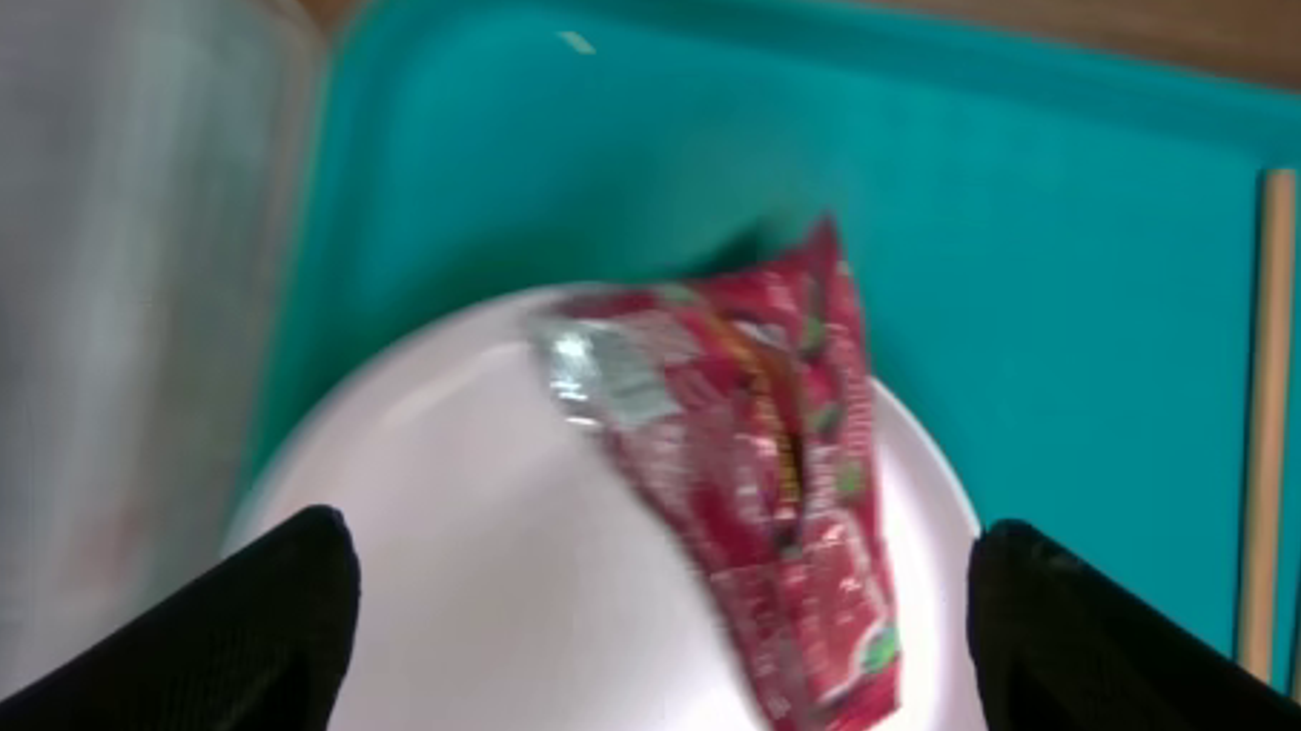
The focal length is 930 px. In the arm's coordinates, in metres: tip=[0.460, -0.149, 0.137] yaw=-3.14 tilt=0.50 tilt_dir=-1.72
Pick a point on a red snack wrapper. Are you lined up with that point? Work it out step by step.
Red snack wrapper: at (706, 371)
Going straight down, the gripper lands at: (618, 402)
Gap right in the image ~ 0.018 m
Gap up in the image ~ 0.008 m
Image right, in the arm's axes = (cos(yaw), sin(yaw)) = (cos(-3.14), sin(-3.14)) = (-1.000, -0.002)
Image up, in the arm's axes = (-sin(yaw), cos(yaw)) = (0.002, -1.000)
Move = gap right * image right + gap up * image up = 0.018 * (-1.000, -0.002) + 0.008 * (0.002, -1.000) = (-0.018, -0.008) m
New position = tip + move = (0.460, -0.149) + (-0.018, -0.008) = (0.442, -0.157) m
Length of the move = sqrt((-0.018)**2 + (-0.008)**2) = 0.01970 m
Lined up (within 0.02 m)? 0.01970 < 0.02, so yes
